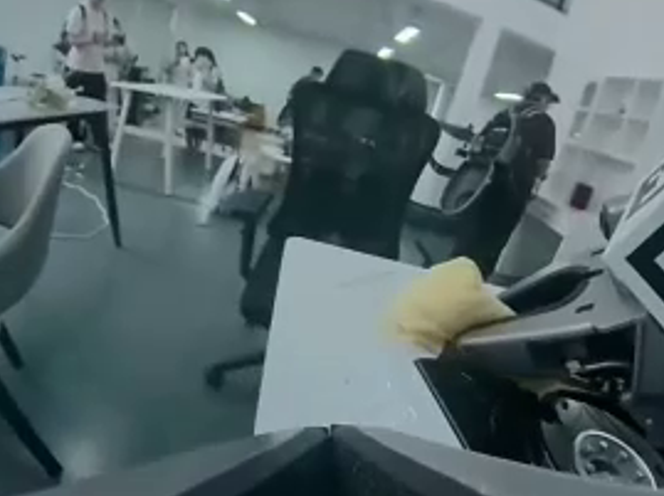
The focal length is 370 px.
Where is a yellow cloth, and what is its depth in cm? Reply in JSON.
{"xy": [445, 302], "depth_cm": 24.0}
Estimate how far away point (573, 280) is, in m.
0.22
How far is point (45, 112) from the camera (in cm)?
105.4
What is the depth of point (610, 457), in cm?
19.8
